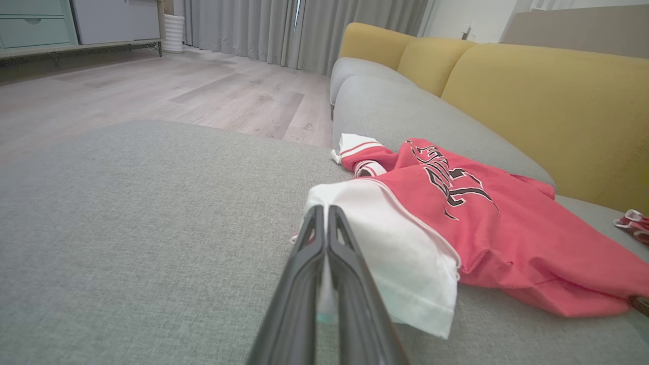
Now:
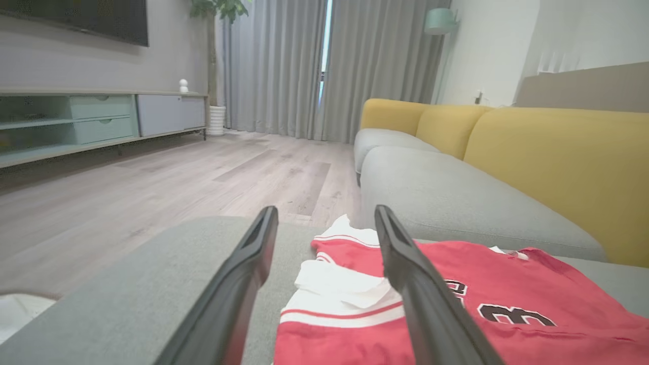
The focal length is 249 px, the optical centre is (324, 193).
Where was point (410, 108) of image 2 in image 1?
[394, 39]
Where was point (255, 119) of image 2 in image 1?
[221, 36]
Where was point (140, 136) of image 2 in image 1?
[79, 43]
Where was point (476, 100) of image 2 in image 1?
[464, 36]
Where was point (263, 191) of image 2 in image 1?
[227, 116]
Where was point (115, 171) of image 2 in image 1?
[52, 84]
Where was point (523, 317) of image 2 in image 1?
hidden
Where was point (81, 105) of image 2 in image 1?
out of view
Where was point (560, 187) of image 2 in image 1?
[527, 127]
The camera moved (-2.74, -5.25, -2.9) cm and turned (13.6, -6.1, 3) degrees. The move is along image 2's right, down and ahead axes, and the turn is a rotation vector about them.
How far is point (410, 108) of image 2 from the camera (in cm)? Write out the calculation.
Same point in image 1: (394, 39)
Lens distortion: small
Corrected for the turn = (394, 39) rotated by (-13.6, 6.1, -3) degrees = (408, 104)
Shift in y = 104 − 108 = -4 px, too small to triangulate
Depth ≈ 261.0 cm
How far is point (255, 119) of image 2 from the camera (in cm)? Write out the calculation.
Same point in image 1: (221, 36)
Lens distortion: small
Corrected for the turn = (221, 36) rotated by (-13.6, 6.1, -3) degrees = (254, 117)
Shift in y = 117 − 119 = -2 px, too small to triangulate
Depth ≈ 368.0 cm
